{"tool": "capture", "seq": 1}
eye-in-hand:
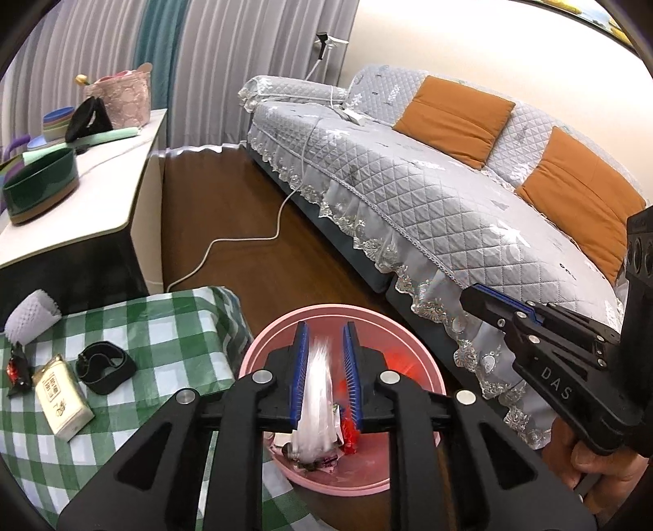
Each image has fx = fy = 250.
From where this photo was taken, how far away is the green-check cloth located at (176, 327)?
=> 8.8 inches, roughly.
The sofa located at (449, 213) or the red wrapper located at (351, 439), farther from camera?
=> The farther one is the sofa.
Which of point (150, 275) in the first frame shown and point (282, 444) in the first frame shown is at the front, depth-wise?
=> Point (150, 275) in the first frame shown.
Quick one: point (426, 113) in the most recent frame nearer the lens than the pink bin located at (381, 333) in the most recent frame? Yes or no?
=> no
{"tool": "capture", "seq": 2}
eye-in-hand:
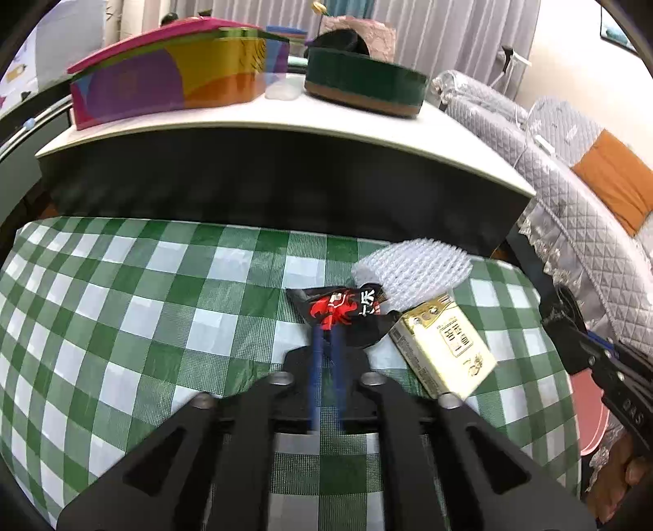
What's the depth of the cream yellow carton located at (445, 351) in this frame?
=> 5.6 inches, roughly.
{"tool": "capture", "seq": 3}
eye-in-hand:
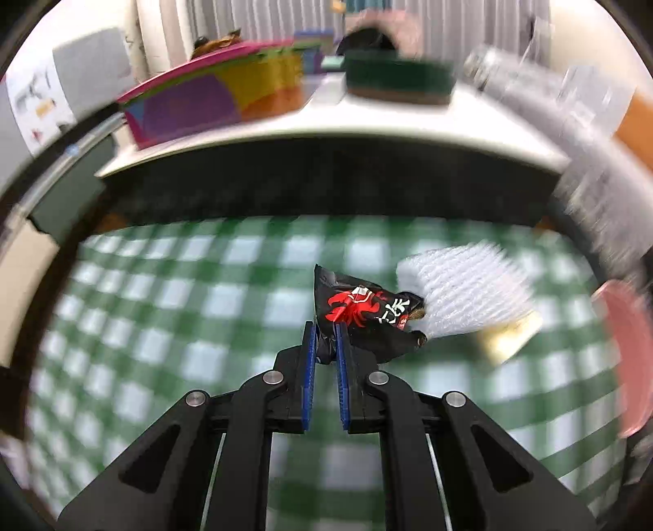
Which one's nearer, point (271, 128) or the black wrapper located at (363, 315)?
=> The black wrapper located at (363, 315) is nearer.
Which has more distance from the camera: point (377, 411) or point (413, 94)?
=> Point (413, 94).
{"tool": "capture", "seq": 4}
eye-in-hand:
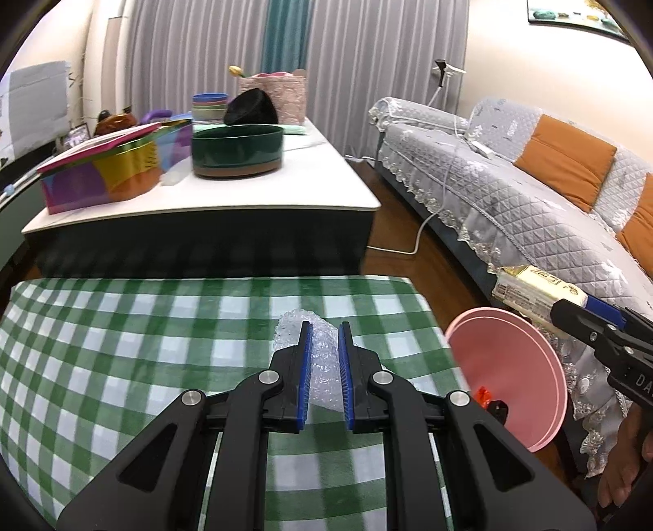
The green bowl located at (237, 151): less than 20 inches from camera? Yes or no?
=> yes
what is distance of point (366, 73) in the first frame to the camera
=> Maybe 52.7 inches.
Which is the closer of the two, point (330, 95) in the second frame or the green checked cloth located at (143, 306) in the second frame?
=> That would be the green checked cloth located at (143, 306) in the second frame.
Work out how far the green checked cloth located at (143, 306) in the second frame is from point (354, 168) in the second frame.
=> Straight line: 7.5 inches.
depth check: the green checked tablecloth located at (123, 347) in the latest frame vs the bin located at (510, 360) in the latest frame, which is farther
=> That's the bin.
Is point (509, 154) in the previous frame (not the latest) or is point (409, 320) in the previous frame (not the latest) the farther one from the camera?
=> That would be point (509, 154) in the previous frame (not the latest).
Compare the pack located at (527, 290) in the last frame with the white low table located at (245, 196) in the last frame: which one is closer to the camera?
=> The pack, it seems.
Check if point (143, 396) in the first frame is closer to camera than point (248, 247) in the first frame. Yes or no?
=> yes
